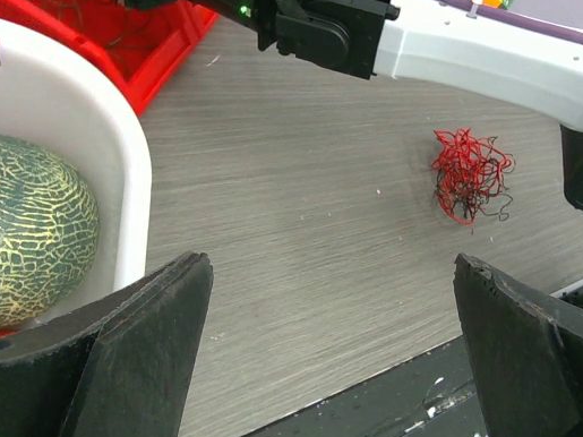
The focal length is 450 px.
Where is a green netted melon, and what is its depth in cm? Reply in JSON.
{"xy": [37, 207], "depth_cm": 24.5}
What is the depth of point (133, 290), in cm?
10.6
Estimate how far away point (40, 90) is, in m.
0.262
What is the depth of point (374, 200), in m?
0.527
